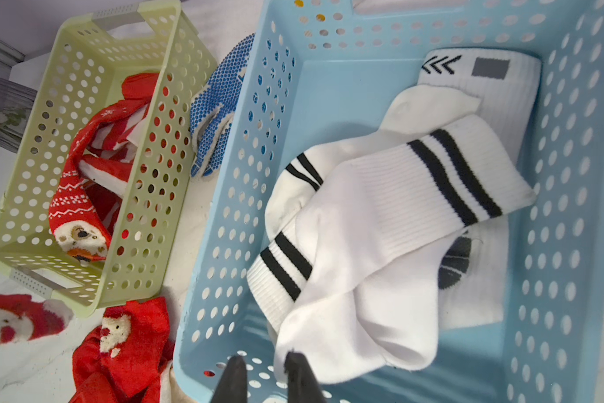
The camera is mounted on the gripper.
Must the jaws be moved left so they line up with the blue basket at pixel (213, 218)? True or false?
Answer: True.
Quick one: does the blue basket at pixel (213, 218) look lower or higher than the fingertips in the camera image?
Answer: Higher.
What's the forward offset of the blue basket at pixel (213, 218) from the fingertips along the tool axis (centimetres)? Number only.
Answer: 12.5
